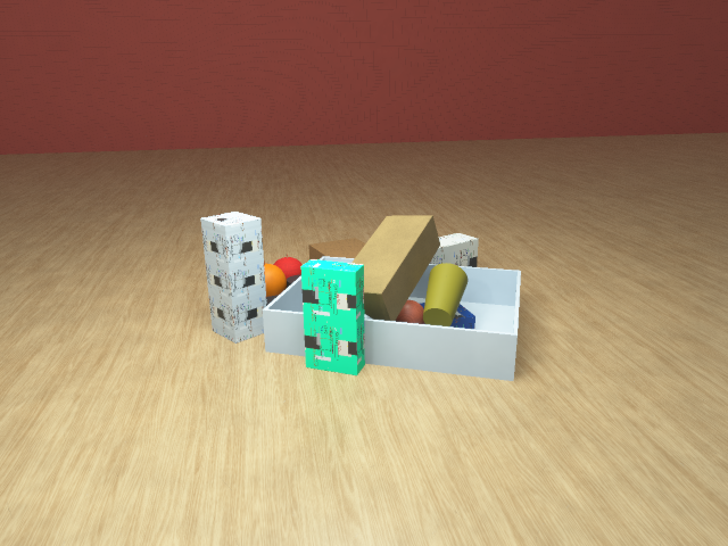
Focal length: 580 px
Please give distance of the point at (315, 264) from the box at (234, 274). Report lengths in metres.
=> The direct distance between the point at (315, 264) and the box at (234, 274) works out to 0.173 meters.
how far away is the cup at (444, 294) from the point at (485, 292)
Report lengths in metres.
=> Taking depth into account, the point at (485, 292) and the cup at (444, 294) are 0.195 meters apart.
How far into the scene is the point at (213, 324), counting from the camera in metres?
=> The distance from the camera to the point at (213, 324) comes out to 1.036 meters.
